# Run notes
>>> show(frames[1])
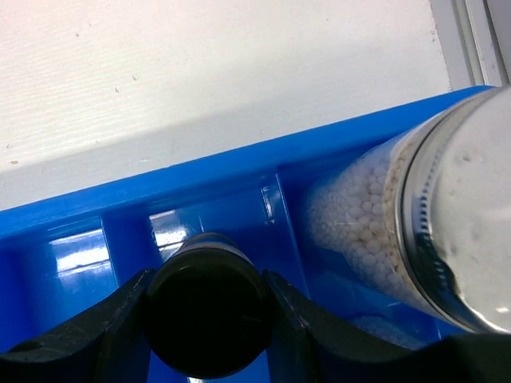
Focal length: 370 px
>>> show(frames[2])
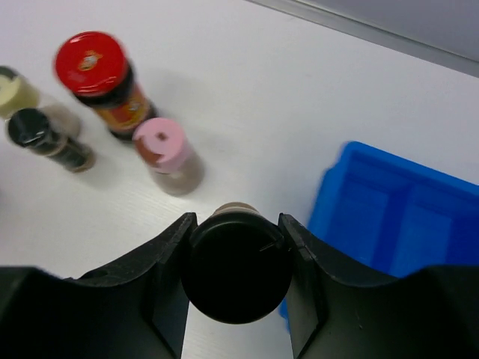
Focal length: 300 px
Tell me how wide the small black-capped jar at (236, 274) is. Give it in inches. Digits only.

1.5

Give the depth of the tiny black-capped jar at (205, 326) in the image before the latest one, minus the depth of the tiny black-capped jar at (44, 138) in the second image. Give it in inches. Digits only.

-6.6

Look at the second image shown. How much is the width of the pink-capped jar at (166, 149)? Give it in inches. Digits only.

1.7

